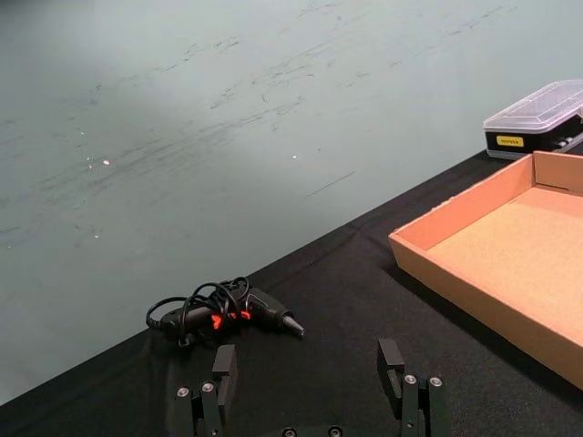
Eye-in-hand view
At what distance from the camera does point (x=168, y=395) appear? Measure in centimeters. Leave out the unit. 32.5
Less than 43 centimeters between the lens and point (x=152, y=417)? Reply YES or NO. YES.
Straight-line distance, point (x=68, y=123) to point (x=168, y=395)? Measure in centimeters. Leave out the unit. 48.7
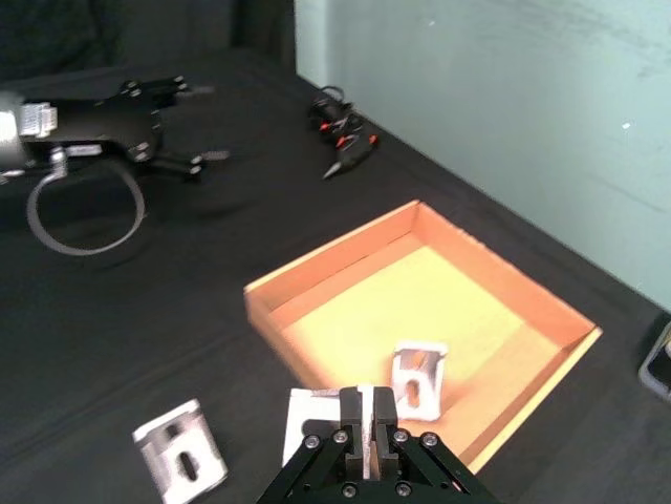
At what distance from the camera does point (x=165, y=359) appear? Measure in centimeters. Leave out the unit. 31.7
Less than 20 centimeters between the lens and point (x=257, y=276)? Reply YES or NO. NO.
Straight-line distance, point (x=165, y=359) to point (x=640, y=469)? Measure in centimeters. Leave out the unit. 35.5
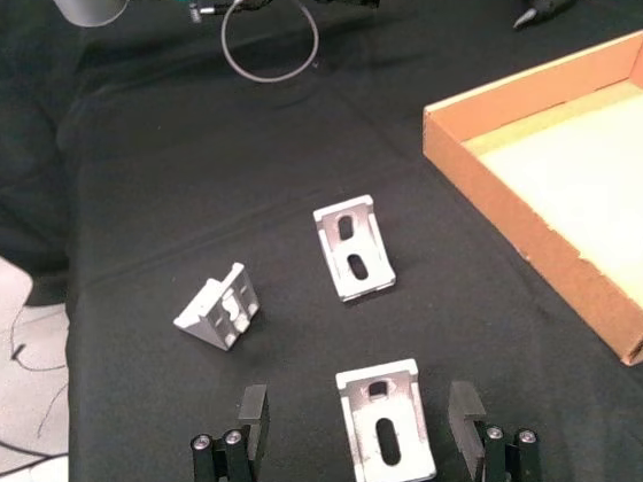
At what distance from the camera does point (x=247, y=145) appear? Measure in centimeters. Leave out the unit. 38.4
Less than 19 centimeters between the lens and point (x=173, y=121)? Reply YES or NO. NO.
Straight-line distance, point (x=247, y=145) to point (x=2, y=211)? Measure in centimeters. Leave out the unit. 94.5
